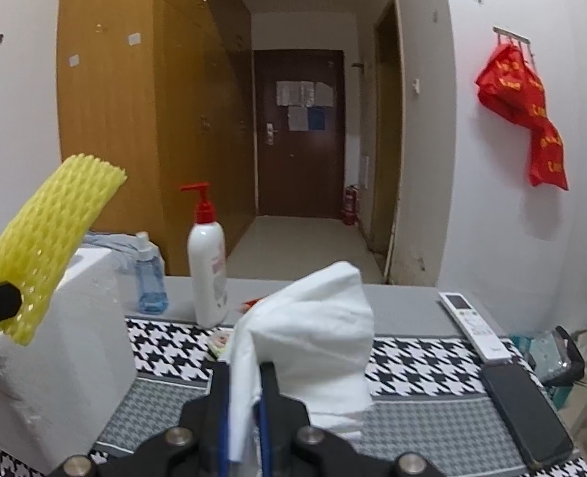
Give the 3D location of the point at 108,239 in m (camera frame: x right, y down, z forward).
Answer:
(-0.910, -0.017, 1.463)

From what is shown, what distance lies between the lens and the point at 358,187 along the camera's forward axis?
12.440 ft

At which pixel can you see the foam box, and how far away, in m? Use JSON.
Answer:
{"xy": [53, 367], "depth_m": 0.193}

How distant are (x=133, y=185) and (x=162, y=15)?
0.896 m

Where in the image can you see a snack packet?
(221, 343)

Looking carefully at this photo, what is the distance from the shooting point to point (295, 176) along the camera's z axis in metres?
3.960

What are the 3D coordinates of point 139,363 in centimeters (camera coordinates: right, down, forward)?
(-19.2, 15.6, 36.4)

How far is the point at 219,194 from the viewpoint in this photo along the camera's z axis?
2487mm

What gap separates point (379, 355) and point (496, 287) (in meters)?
1.290

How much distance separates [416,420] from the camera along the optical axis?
0.295 meters

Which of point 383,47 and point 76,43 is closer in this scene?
point 76,43

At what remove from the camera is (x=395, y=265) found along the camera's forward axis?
215.0 cm

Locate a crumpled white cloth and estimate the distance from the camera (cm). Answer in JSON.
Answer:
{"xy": [313, 346], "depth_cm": 12.4}

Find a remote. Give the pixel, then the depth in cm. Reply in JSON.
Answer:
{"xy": [475, 324], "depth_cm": 44.3}

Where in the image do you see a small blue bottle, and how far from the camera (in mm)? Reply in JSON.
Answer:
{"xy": [150, 281], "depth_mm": 473}

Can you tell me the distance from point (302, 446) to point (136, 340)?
414 mm

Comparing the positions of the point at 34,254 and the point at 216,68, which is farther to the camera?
the point at 216,68

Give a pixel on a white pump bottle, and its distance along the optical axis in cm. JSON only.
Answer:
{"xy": [207, 281], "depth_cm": 42.7}

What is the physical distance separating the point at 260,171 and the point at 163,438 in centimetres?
400.4

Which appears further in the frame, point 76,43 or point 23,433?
point 76,43

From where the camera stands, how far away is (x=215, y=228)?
434 millimetres

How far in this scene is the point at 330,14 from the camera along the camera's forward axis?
10.920 ft

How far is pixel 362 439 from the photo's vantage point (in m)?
0.273
